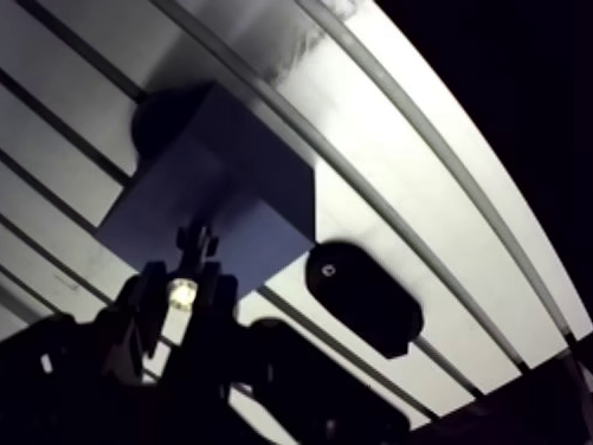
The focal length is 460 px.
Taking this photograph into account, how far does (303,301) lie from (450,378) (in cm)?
15.8

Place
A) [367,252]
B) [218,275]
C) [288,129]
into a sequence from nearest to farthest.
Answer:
[218,275], [288,129], [367,252]

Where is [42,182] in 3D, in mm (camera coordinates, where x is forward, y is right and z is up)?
(263, -166, 27)

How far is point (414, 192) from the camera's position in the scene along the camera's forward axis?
0.860ft

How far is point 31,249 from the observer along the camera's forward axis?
0.971 feet

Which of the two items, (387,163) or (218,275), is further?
(387,163)

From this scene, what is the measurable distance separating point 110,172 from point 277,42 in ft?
0.424

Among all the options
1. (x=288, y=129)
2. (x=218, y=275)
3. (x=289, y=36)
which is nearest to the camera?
(x=218, y=275)

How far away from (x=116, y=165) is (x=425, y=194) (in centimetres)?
18.9

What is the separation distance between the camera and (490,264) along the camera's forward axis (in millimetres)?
290

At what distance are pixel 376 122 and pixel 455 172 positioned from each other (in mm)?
61

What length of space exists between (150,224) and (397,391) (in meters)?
0.281

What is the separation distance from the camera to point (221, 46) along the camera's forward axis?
0.728 ft

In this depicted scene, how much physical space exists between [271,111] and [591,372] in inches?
94.43

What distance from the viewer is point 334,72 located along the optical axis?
8.83 inches

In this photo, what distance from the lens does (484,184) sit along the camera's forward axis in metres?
0.257

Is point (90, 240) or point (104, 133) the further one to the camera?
point (90, 240)

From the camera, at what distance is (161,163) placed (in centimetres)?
17.7

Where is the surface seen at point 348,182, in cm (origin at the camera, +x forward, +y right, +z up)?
(26.3, 3.0, 2.3)

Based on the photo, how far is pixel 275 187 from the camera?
199 millimetres

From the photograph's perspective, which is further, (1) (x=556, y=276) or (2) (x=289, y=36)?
(1) (x=556, y=276)

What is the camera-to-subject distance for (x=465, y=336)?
1.081 ft

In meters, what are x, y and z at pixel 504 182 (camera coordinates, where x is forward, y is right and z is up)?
(0.256, 0.128, 0.025)
